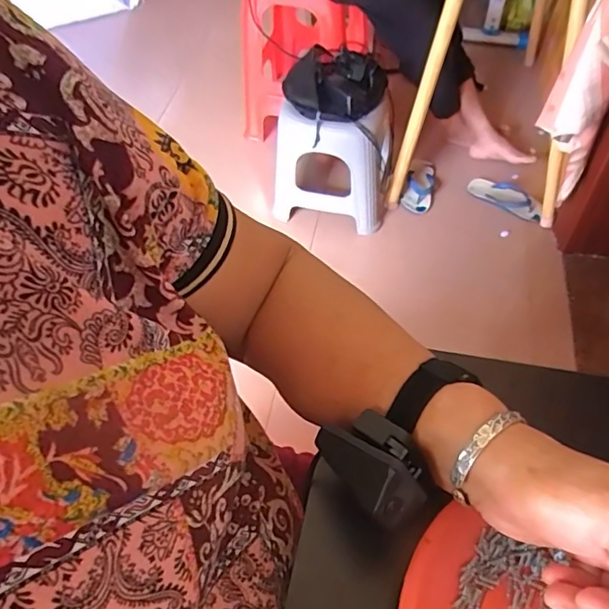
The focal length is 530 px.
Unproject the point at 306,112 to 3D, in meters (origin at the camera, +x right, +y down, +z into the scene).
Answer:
(0.010, -0.463, 1.341)

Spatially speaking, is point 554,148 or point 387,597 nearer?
point 387,597

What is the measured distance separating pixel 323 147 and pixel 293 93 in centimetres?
16.3

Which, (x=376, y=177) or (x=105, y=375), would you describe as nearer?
(x=105, y=375)

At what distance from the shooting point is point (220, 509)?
0.881ft

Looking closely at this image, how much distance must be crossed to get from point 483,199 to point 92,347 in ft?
5.104

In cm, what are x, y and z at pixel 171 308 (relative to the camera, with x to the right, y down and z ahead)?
(-7.0, 0.3, 29.1)

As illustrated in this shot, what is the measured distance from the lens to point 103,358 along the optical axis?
0.786 feet

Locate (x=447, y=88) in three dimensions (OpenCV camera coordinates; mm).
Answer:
(437, -651, 1635)

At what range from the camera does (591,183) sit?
1.340 m

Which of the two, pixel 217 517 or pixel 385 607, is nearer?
pixel 217 517

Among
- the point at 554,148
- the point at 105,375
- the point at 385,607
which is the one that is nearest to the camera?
the point at 105,375

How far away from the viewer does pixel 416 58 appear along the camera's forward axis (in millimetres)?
1458

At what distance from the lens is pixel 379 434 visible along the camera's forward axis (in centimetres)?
27.2

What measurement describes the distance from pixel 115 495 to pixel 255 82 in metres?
1.687

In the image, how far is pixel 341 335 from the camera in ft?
1.071

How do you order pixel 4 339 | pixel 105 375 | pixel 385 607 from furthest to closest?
1. pixel 385 607
2. pixel 105 375
3. pixel 4 339

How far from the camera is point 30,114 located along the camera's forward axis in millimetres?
230

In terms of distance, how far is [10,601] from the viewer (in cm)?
18.5

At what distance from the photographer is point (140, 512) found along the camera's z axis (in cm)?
22.9

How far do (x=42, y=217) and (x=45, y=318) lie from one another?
0.042 metres

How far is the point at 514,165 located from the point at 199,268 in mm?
1601

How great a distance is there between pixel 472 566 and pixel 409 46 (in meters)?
1.425
